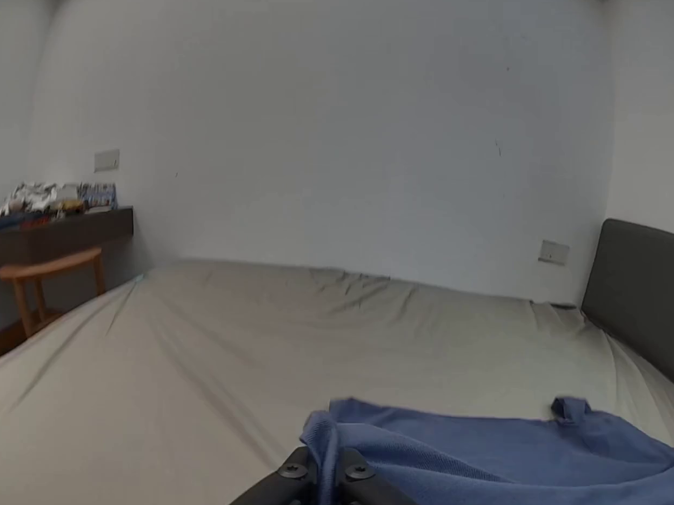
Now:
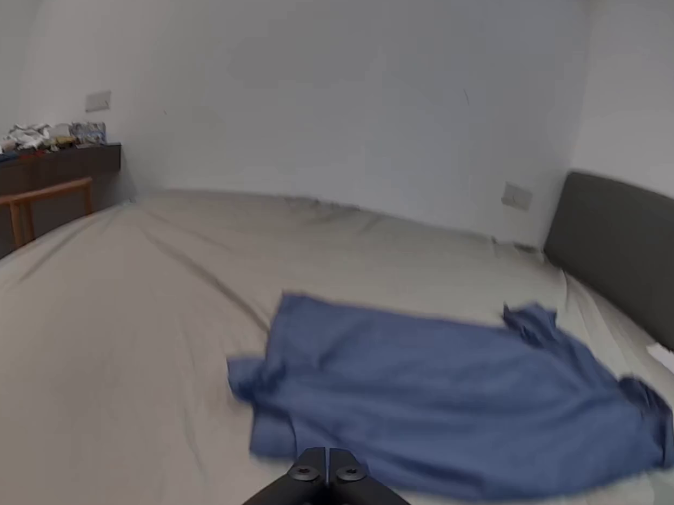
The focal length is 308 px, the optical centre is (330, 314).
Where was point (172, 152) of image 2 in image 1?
[187, 217]
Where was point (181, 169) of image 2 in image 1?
[197, 236]
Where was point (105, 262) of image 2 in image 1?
[112, 383]
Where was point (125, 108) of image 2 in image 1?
[135, 168]
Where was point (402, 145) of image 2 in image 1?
[434, 206]
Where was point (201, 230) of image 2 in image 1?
[220, 330]
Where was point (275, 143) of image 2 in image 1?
[297, 210]
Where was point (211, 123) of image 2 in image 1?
[227, 188]
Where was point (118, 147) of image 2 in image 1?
[130, 210]
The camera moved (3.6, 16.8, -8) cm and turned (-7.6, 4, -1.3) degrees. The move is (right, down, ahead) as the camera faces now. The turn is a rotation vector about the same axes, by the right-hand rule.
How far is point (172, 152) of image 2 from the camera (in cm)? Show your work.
Match in image 1: (187, 217)
Lens distortion: too large to triangulate
Estimated depth ≈ 121.2 cm
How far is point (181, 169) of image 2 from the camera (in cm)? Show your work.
Match in image 1: (197, 236)
Lens distortion: too large to triangulate
Estimated depth ≈ 125.6 cm
